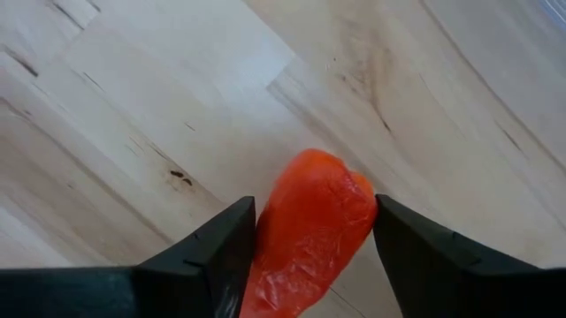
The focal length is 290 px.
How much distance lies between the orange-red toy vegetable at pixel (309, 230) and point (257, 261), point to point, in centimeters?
approx 2 centimeters
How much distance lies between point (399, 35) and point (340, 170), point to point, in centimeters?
approx 8 centimeters
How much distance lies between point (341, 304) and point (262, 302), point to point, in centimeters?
approx 5 centimeters
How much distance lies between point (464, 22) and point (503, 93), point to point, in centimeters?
approx 4 centimeters
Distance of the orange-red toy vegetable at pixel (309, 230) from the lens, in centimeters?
Its depth is about 9 centimeters.
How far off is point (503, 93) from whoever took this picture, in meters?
Somewhere near 0.13 meters.
